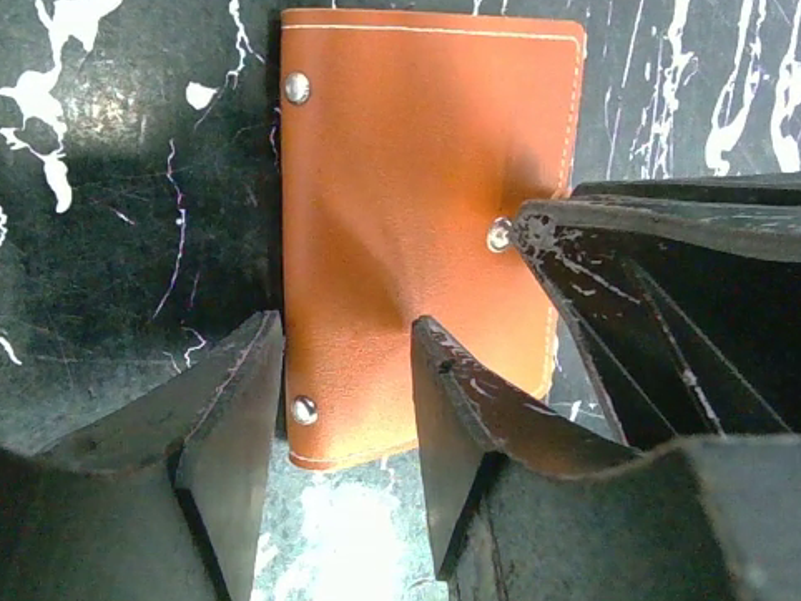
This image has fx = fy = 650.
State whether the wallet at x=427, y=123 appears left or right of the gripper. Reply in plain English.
With the gripper as reference, the wallet at x=427, y=123 sits to the right.
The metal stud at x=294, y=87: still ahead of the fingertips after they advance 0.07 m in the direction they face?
no
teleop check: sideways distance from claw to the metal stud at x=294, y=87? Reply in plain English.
Centering the tool tip on the metal stud at x=294, y=87 calls for a sideways translation of 0.010 m to the left.
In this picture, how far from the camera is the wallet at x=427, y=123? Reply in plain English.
The z-distance from the camera to the wallet at x=427, y=123 is 0.145 m.
